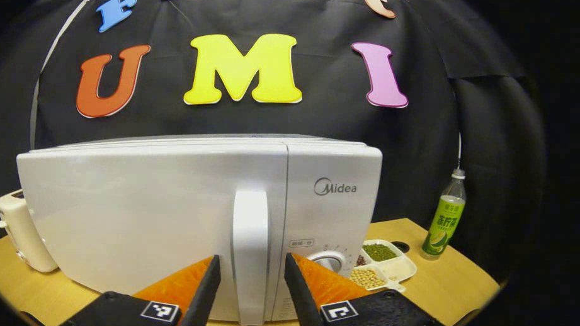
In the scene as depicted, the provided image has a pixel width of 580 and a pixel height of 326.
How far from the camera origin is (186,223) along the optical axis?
0.376ft

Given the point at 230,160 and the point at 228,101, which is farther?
the point at 228,101

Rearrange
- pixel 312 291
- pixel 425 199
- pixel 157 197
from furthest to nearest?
1. pixel 425 199
2. pixel 157 197
3. pixel 312 291

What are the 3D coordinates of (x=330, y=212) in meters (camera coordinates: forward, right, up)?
(0.131, 0.029, -0.037)

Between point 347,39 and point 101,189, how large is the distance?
75.3cm

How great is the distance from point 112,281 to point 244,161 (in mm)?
198

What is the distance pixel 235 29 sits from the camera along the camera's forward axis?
488mm

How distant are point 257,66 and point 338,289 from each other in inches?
23.42

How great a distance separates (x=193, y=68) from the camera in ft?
1.560

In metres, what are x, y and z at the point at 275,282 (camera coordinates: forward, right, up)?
(0.136, -0.007, -0.109)

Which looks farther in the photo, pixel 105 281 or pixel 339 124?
pixel 339 124

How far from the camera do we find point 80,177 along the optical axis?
0.093 meters

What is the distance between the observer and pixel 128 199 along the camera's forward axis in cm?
10.4

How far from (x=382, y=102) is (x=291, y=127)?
0.310 metres

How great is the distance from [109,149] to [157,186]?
51 mm

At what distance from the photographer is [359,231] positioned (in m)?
0.139

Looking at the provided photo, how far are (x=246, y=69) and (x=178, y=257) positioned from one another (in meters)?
0.554

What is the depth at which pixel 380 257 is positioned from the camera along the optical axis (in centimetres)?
31.5

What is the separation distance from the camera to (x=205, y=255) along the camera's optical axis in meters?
0.122

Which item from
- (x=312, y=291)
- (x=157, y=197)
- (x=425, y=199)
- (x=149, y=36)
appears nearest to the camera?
(x=312, y=291)

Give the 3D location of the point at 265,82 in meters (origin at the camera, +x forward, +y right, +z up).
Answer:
(0.525, -0.061, 0.258)

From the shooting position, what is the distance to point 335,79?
546 millimetres

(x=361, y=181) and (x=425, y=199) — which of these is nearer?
(x=361, y=181)
